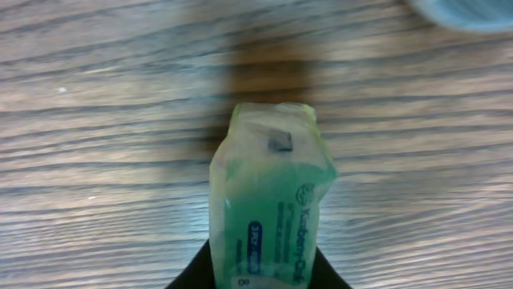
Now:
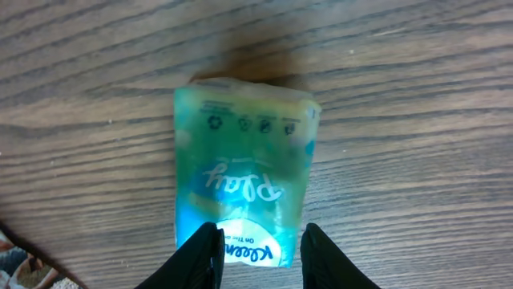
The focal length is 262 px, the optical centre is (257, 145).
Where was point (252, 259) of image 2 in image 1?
out of view
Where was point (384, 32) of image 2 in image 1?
[96, 69]
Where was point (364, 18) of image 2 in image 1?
[66, 52]
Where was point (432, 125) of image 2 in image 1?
[185, 175]
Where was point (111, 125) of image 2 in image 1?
out of view
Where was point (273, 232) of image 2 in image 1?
out of view
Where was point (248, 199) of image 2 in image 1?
out of view
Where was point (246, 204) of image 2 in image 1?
out of view
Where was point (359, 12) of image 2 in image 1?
[58, 45]
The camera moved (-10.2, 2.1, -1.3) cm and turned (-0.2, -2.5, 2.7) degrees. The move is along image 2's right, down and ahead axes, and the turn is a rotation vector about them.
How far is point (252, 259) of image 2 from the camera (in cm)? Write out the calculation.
In image 1: out of view, so can't triangulate
Depth ≈ 10.5 cm
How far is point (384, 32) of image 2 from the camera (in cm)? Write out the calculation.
In image 1: (96, 69)
Lens distortion: small
With the camera's turn undone = (96, 69) rotated by (0.2, 2.5, -2.7) degrees = (108, 77)
Parallax in x = 108 - 384 = -276 px
Pixels from centre = 108 - 257 = -149 px
Depth = (focal length × move right - pixels from centre × move ahead) / parallax = (262 × (-10.2) - (-149) × (-1.3)) / (-276) = (-2672.4 - 193.7) / (-276) = -2866.1 / (-276) = 10.4 cm
